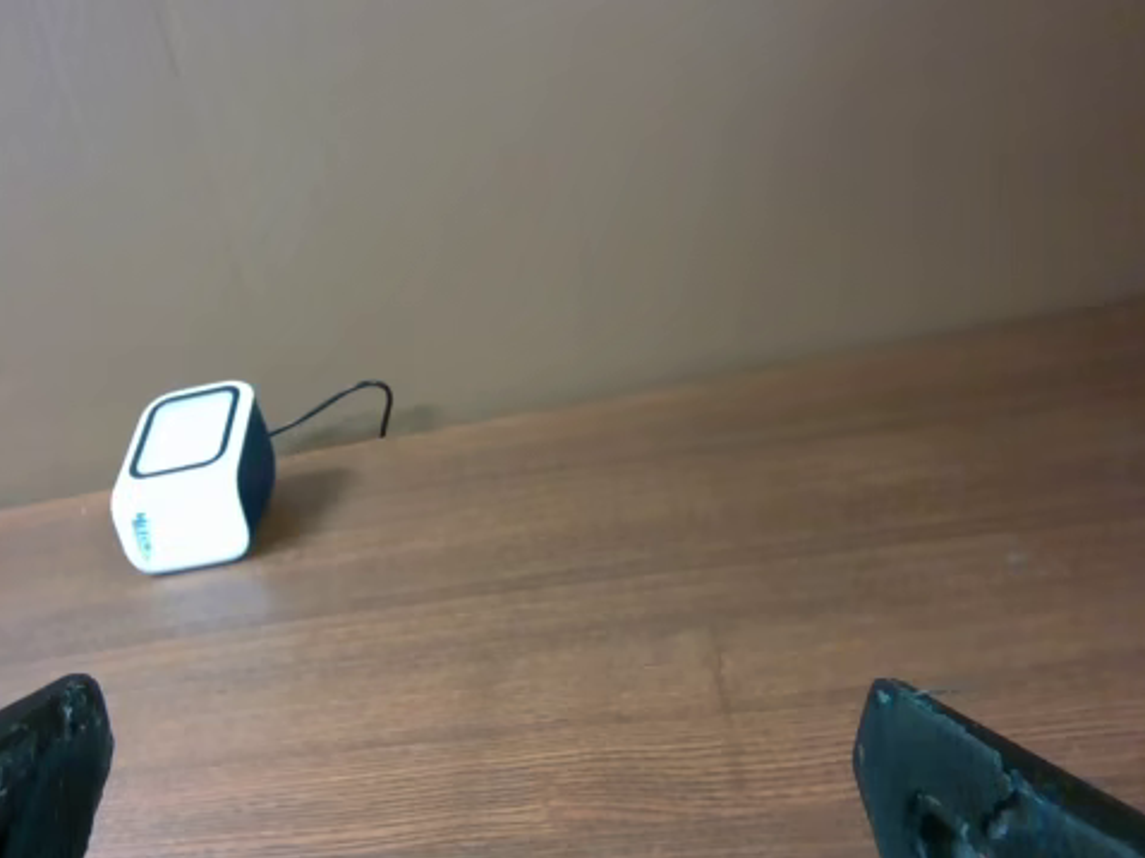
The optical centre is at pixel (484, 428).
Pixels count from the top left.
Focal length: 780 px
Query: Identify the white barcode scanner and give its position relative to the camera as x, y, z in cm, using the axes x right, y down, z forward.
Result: (-18.8, 2.3, 51.5)
